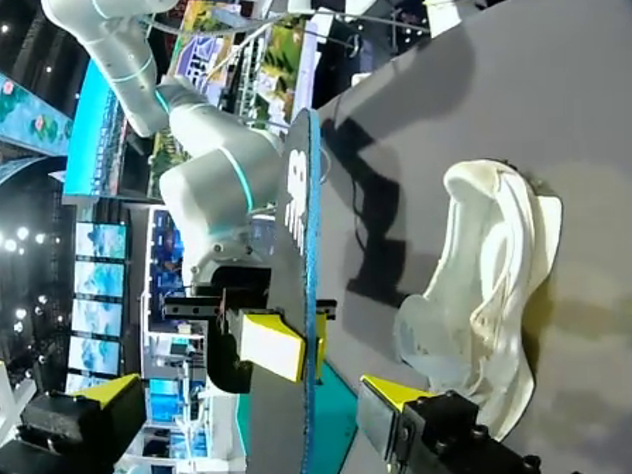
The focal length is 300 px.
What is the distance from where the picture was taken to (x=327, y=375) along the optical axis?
0.54 m

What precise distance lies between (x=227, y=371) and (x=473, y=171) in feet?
0.83

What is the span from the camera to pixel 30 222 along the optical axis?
3662mm

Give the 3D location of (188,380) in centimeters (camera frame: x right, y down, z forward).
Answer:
(-253.0, 289.0, 514.5)

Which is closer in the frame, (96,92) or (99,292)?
(96,92)

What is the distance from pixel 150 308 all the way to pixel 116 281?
969 mm

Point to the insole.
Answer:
(295, 304)

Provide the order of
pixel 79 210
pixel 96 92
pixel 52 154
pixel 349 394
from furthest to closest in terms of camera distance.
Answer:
pixel 79 210
pixel 52 154
pixel 96 92
pixel 349 394

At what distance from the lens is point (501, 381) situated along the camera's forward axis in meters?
0.19

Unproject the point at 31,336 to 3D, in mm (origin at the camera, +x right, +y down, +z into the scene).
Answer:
(-5612, 1835, 3672)

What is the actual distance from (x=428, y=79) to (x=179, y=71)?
2310mm

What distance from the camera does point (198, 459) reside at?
3798mm

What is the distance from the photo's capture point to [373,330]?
1.552 ft

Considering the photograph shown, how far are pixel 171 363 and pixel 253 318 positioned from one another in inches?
262.84

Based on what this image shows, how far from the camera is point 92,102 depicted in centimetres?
163.4

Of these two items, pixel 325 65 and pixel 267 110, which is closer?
pixel 267 110

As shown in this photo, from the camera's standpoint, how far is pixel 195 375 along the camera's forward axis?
5.44 meters

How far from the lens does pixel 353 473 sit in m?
0.41
